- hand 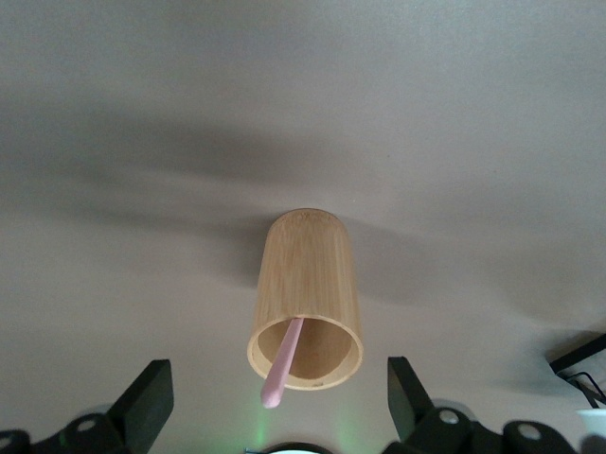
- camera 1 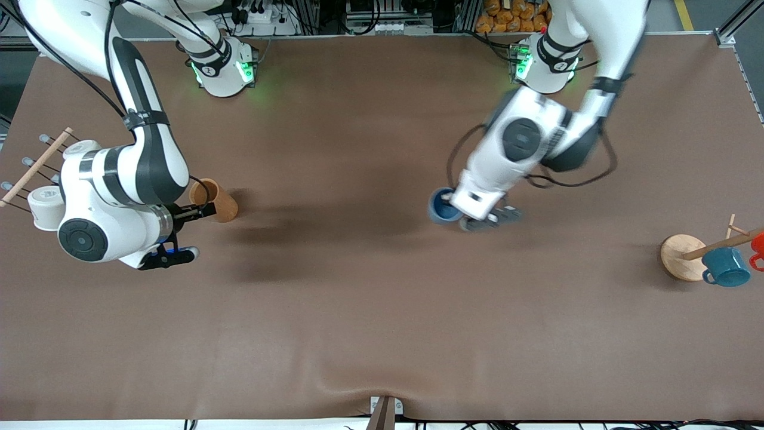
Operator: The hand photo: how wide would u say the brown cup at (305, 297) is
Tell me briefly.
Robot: Best guess: 76 mm.
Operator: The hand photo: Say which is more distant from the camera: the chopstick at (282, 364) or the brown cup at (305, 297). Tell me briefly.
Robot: The brown cup, I'd say.
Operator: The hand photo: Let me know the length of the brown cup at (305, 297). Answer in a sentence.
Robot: It's 146 mm long.
